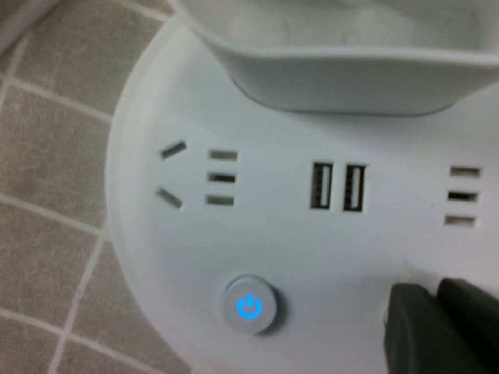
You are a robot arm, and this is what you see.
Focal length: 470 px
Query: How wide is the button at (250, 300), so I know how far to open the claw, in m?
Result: 0.015
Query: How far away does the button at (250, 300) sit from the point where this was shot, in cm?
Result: 12.8
